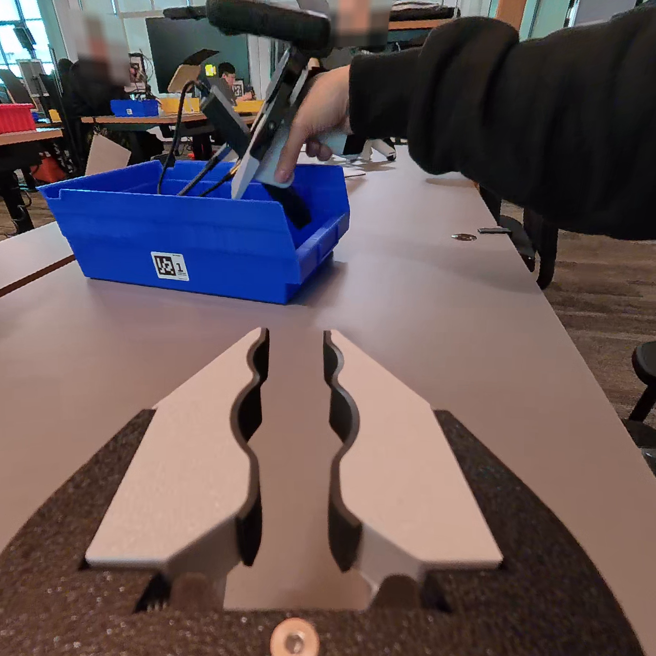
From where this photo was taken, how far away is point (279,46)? 234.8 centimeters or so.
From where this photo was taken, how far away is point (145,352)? 32.8 centimeters or so.
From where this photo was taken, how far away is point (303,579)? 16.5 centimeters or so.
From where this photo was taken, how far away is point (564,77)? 33.8 centimeters or so.
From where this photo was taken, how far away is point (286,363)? 32.0 centimeters or so.
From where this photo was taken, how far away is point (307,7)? 93.5 centimeters or so.
